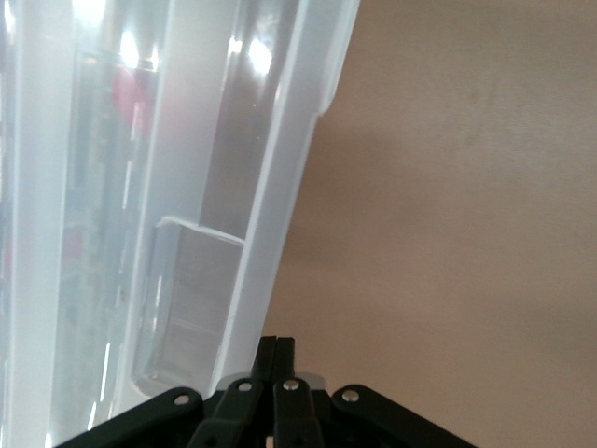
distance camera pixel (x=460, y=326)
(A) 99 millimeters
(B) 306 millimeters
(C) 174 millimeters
(B)
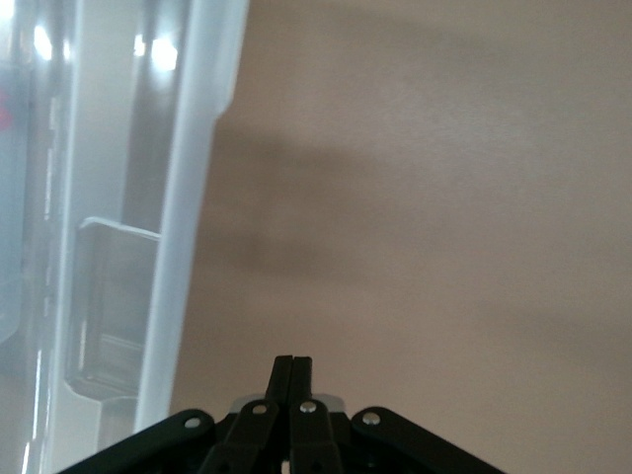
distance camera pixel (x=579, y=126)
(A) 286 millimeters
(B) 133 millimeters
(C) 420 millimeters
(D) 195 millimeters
(A)
